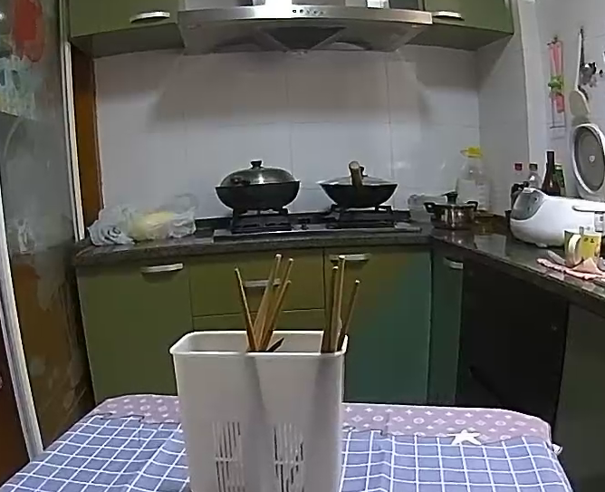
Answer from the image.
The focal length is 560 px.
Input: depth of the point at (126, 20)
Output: Close to 192.0 centimetres.
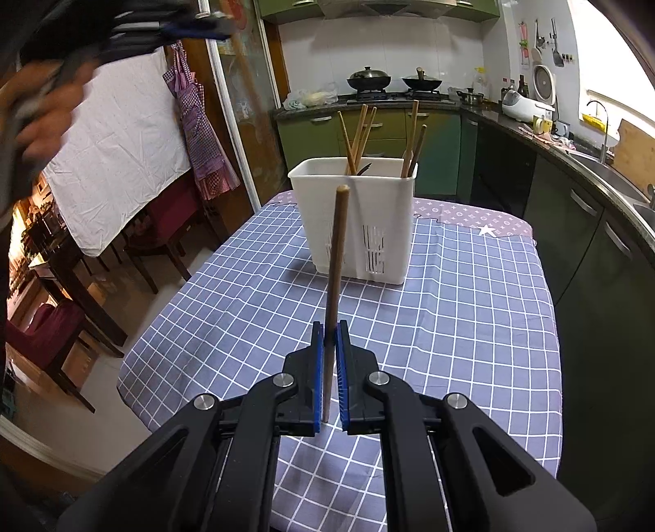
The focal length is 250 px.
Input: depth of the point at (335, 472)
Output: Close to 17.6 centimetres.
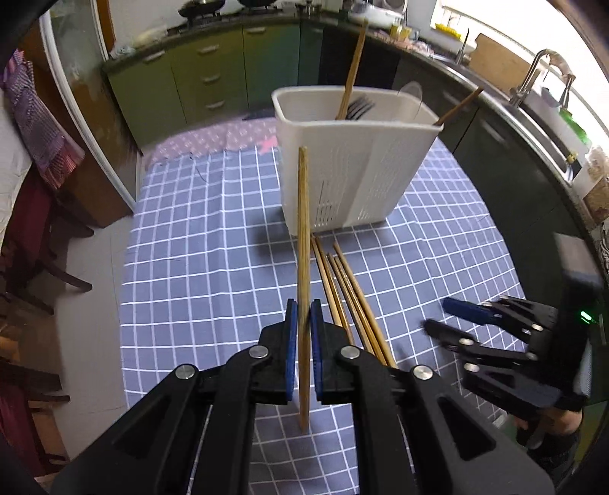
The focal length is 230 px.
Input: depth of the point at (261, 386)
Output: Close to 6.7 centimetres.
